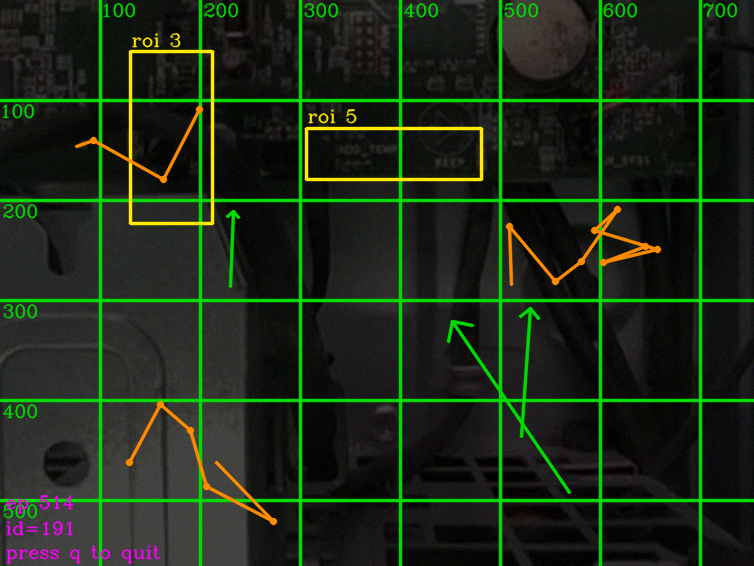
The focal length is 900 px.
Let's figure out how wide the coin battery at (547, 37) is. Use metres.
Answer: 0.020 m
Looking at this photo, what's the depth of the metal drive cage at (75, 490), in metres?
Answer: 0.119 m
